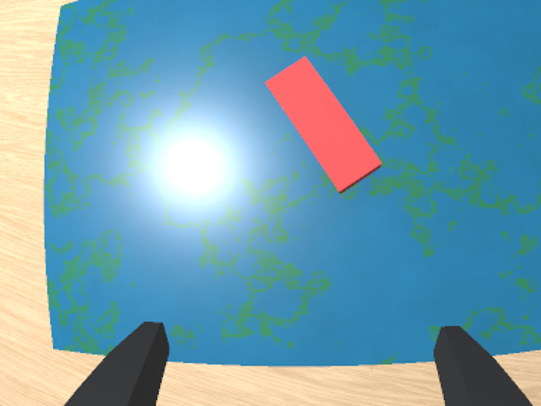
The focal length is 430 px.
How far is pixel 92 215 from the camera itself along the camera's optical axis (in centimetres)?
42.6

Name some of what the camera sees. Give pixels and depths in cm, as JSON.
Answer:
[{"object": "block", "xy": [324, 125], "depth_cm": 35.5}]

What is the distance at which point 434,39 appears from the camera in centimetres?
36.4

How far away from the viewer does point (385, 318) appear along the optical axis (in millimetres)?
359

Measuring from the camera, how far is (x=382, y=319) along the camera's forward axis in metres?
0.36

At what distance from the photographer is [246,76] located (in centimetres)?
39.9

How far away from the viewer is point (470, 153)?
0.35 metres

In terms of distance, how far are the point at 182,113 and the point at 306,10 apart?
0.519 feet

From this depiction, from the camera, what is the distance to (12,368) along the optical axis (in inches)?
17.46

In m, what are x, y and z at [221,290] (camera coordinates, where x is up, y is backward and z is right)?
(-0.081, -0.392, -0.046)

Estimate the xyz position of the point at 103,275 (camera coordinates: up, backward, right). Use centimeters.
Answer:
(-7.4, -41.9, -17.3)

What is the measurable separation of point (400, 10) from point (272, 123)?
166 mm

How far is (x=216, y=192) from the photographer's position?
398 millimetres
